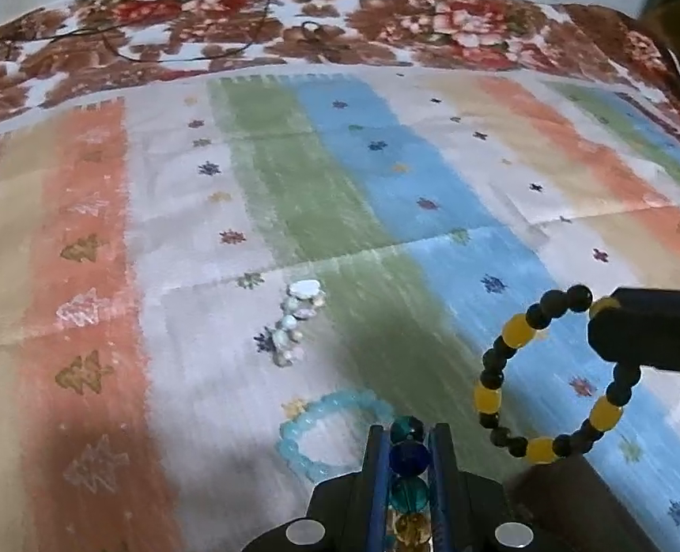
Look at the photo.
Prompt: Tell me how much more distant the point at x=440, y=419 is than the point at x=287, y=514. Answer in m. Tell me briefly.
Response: Estimated 0.057 m.

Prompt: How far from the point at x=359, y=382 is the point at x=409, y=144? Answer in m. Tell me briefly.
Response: Best guess: 0.343 m.

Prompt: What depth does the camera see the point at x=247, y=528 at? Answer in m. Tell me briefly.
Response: Close to 0.229 m.

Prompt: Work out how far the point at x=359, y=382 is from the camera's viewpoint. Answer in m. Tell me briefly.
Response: Around 0.311 m.

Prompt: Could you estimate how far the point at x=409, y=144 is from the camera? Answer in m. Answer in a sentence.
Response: That's 0.561 m.

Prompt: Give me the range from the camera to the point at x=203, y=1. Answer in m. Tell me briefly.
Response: 0.865 m or so.

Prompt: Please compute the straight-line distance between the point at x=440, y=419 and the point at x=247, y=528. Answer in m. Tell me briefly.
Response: Approximately 0.139 m.

